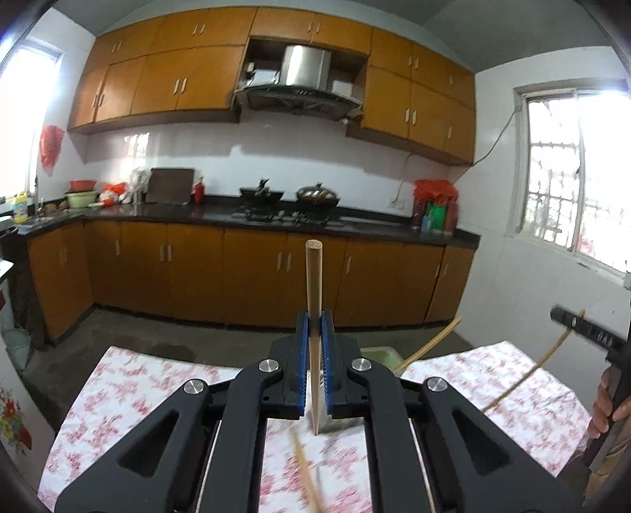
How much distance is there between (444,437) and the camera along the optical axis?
42 mm

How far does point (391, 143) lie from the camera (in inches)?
72.55

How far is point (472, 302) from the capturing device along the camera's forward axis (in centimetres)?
173.8

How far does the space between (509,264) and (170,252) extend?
235.0cm

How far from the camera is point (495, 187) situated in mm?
1521

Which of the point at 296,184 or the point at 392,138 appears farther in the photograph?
the point at 296,184

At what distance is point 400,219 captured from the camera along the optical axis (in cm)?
214.2

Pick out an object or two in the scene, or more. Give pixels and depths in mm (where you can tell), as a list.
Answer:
- green container (379, 351): 377 mm
- grey floor (158, 328): 1389 mm
- dark counter (197, 215): 1408 mm
- wooden chopstick (314, 276)
- floral tablecloth (138, 387): 330 mm

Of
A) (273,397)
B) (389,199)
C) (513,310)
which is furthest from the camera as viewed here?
(389,199)

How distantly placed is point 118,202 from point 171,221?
2.873 feet

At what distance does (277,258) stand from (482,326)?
1.69 m

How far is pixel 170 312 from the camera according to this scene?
145.0 centimetres

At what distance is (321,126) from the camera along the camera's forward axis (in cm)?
181.3

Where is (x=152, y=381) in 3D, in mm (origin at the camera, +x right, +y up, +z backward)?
(-322, -249, -357)

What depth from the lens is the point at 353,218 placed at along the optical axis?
6.714ft

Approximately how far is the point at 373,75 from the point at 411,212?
1284 millimetres

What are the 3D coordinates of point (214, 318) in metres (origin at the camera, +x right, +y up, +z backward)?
(-0.681, -0.423, -1.523)
